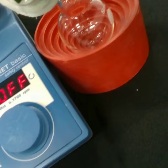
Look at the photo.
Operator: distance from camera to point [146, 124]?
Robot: In this image, the depth of point [146, 124] is roughly 6.6 inches.
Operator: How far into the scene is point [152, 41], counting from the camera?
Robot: Seen from the camera, point [152, 41] lies at a depth of 8.3 inches.
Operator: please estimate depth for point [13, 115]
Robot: The z-distance from the camera to point [13, 115] is 5.9 inches.
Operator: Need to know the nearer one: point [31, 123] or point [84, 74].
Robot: Of point [31, 123] and point [84, 74], the lower depth value goes to point [31, 123].
